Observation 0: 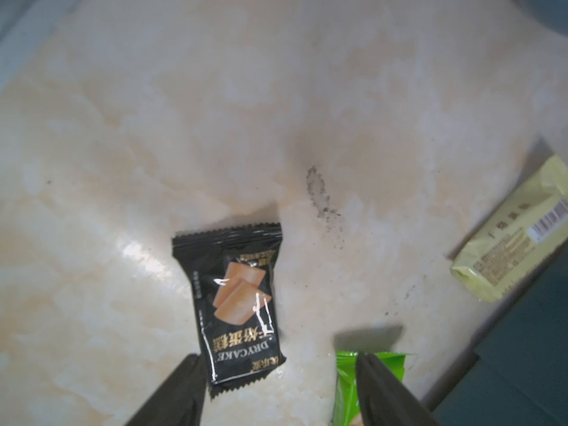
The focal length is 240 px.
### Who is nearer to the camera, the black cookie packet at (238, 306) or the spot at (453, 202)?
Of the black cookie packet at (238, 306) and the spot at (453, 202), the one in front from the camera's view is the black cookie packet at (238, 306).

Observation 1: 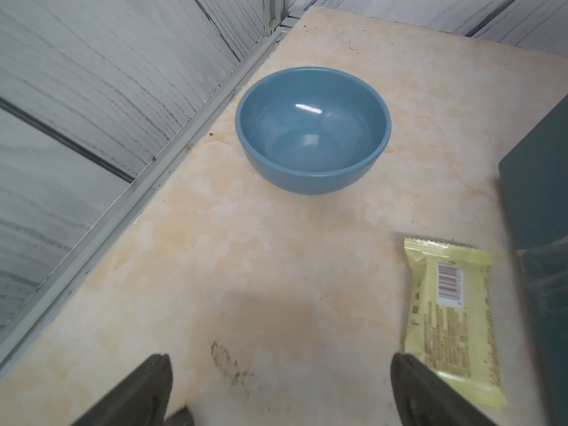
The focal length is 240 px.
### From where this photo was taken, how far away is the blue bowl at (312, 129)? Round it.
The blue bowl at (312, 129) is at a depth of 9in.

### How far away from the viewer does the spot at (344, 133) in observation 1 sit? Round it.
The camera is separated from the spot at (344, 133) in observation 1 by 9in.

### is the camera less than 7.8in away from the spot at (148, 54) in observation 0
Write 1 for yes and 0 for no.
1

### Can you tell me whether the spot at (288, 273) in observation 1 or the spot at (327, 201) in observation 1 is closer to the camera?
Between the spot at (288, 273) in observation 1 and the spot at (327, 201) in observation 1, the lens is nearest to the spot at (288, 273) in observation 1.

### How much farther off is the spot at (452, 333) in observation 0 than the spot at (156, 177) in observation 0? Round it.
Taking the spot at (156, 177) in observation 0 as the reference, the spot at (452, 333) in observation 0 is farther away by 3in.

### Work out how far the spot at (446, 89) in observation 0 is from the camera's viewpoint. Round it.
The z-distance from the camera to the spot at (446, 89) in observation 0 is 5in.

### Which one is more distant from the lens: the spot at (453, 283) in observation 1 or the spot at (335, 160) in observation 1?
Comparing the spot at (335, 160) in observation 1 and the spot at (453, 283) in observation 1, the more distant object is the spot at (335, 160) in observation 1.

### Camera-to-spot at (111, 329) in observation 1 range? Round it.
The spot at (111, 329) in observation 1 has a depth from the camera of 6in.

